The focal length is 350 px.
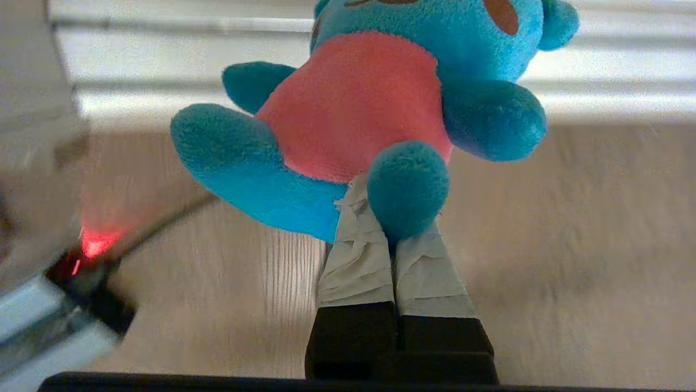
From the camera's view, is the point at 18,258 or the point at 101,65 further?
the point at 18,258

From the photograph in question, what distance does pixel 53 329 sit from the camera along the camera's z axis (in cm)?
35.2

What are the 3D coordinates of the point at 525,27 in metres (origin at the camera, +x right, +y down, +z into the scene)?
(0.080, -0.078, 0.160)

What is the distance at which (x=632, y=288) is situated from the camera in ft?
1.975

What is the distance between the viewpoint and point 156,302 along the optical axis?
1.377ft

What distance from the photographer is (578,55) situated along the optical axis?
1.159ft

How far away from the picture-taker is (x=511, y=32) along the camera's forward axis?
0.157m

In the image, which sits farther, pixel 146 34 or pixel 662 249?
pixel 662 249

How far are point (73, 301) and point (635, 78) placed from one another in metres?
0.627

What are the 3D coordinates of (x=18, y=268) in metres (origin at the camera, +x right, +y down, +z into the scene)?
(-0.340, 0.071, 0.366)

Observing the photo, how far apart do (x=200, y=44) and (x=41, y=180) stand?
0.743 feet

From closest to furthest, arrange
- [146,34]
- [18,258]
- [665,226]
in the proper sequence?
1. [146,34]
2. [18,258]
3. [665,226]

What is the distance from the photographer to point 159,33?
0.269 m

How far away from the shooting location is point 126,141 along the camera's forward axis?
352 millimetres

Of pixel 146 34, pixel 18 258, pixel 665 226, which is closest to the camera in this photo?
pixel 146 34

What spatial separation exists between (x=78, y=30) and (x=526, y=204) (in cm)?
51.7

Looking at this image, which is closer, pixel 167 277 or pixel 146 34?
pixel 146 34

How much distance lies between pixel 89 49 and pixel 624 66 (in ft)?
1.621

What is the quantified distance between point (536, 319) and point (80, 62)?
66.7 centimetres

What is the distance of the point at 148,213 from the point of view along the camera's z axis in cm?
38.1

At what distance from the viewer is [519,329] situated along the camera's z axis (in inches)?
22.66

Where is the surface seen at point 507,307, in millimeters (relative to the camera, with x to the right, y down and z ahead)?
(250, 168, 553)

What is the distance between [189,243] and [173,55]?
0.685 ft
